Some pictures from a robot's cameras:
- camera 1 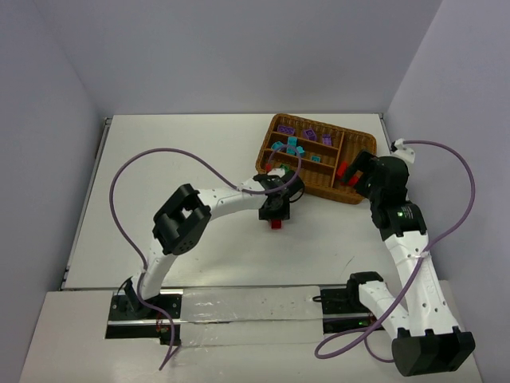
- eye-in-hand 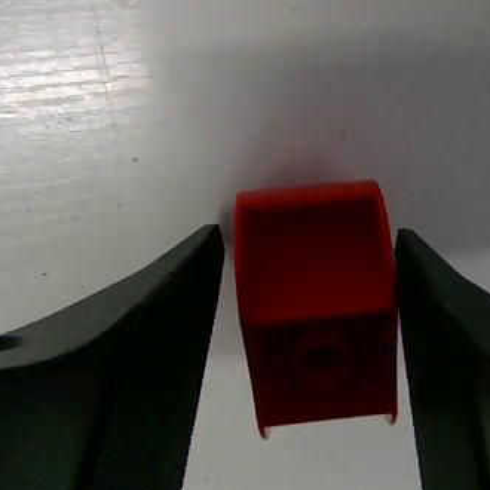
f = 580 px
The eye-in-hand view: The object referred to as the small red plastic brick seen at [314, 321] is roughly 51 millimetres long.
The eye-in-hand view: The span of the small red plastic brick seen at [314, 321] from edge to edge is 31 millimetres.
